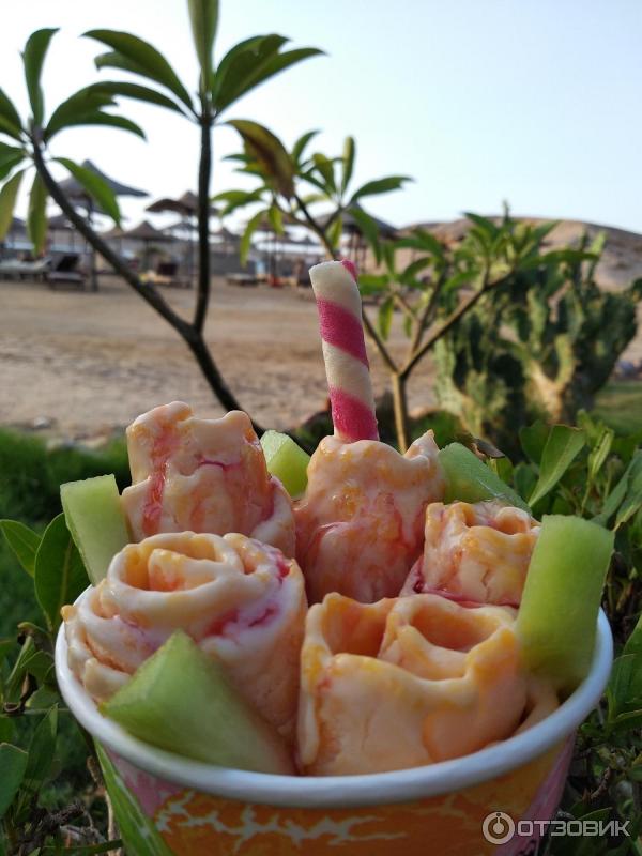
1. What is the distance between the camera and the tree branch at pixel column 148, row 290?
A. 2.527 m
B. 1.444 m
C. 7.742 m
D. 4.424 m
B
